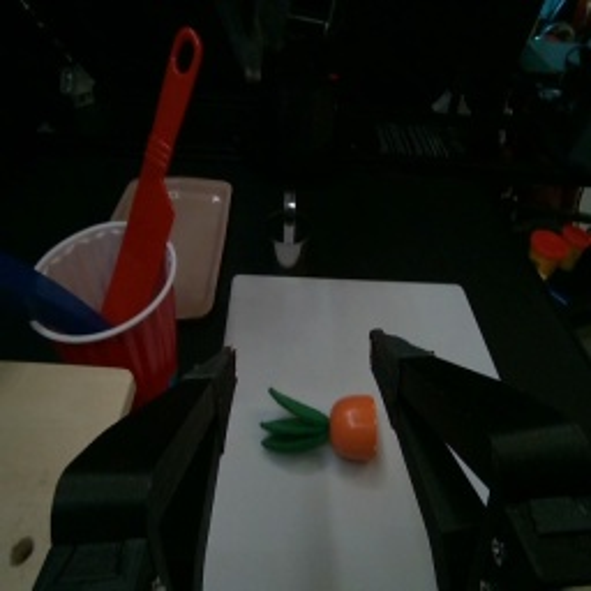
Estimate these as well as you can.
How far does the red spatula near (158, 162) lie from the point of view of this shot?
27.0 cm
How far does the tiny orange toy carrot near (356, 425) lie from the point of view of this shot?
28.0 cm
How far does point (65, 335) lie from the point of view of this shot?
24.2 cm
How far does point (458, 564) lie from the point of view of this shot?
9.8 cm
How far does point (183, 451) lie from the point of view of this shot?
8.9 cm
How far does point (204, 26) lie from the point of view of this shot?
67.7 cm
